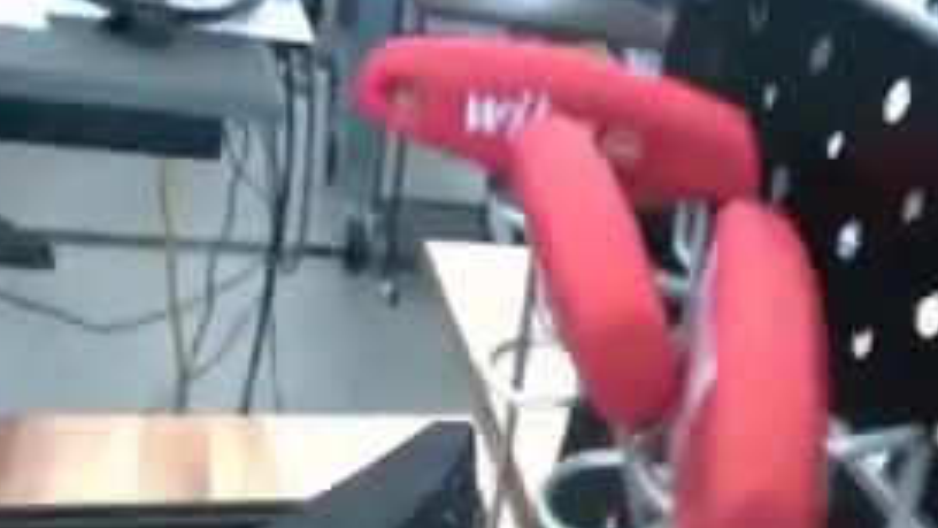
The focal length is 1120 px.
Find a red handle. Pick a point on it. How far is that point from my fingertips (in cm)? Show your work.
Where the fingertips would meet: at (726, 478), depth ≈ 10.9 cm
Red handle: at (450, 91), depth ≈ 19.7 cm
Ahead = object depth − fingertip depth = 19.7 − 10.9 = 8.8 cm
Right of the fingertips ≈ -4.0 cm
Down from the fingertips ≈ -5.3 cm
Total distance = √(ahead² + right² + down²) = √(8.8² + (-4.0)² + (-5.3)²) = 11.0 cm
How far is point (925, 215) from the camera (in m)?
0.18
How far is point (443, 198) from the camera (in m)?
2.86
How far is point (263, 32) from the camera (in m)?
0.91
